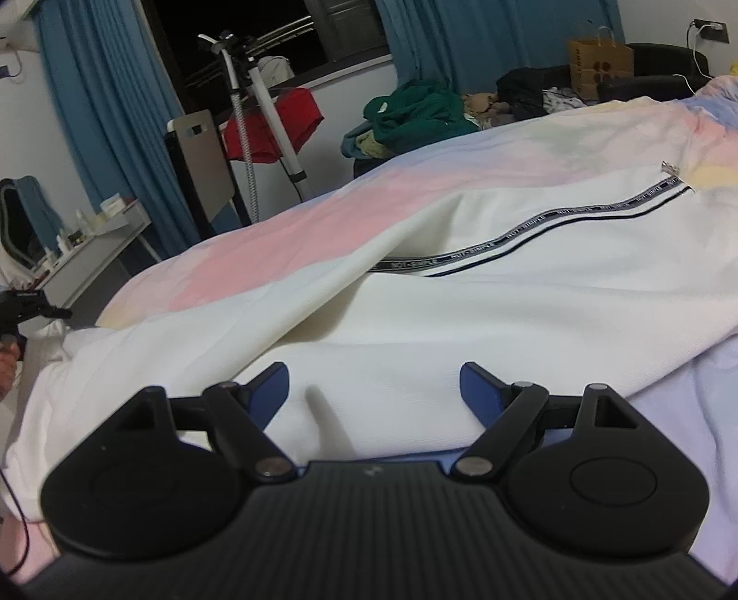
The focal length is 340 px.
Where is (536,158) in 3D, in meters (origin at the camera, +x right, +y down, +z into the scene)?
(0.244, -0.202, 0.456)

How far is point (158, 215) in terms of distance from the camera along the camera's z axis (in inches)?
68.80

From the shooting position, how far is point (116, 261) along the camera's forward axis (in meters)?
1.72

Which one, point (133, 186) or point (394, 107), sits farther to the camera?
point (133, 186)

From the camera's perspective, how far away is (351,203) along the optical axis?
1.728 ft

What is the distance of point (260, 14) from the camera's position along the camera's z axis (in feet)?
4.77

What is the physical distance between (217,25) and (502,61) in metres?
1.71

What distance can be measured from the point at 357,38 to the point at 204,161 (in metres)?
1.16

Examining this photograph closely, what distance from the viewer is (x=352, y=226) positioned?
0.48 metres

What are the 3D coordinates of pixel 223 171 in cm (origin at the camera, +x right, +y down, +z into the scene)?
(-62.9, -48.5, 123.8)

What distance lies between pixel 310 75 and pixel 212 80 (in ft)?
2.71

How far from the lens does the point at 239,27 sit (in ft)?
4.89

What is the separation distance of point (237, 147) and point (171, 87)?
826mm

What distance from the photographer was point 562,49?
1384 millimetres

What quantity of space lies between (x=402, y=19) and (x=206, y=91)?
1400mm

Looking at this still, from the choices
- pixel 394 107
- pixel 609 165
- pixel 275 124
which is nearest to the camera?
pixel 609 165

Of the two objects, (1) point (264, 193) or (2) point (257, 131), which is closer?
(2) point (257, 131)

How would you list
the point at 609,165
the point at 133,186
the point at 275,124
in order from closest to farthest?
the point at 609,165
the point at 275,124
the point at 133,186

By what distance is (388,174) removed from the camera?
55.2 cm

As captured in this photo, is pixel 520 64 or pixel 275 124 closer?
pixel 275 124

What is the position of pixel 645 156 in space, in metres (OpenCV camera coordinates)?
(0.415, -0.206, 0.376)

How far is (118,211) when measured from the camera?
4.945ft

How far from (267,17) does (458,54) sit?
3.755 ft
